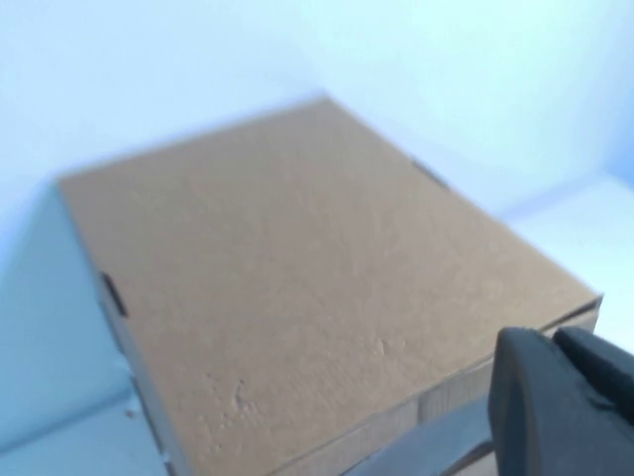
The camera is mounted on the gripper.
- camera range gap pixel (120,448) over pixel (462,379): 279 millimetres
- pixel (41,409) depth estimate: 644 millimetres
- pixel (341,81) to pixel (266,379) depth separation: 284 millimetres
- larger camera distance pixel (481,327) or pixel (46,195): pixel (46,195)
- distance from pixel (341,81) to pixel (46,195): 320 millimetres
